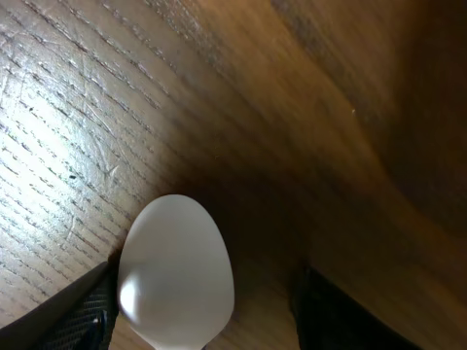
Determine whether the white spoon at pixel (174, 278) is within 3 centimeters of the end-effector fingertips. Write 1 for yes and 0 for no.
1

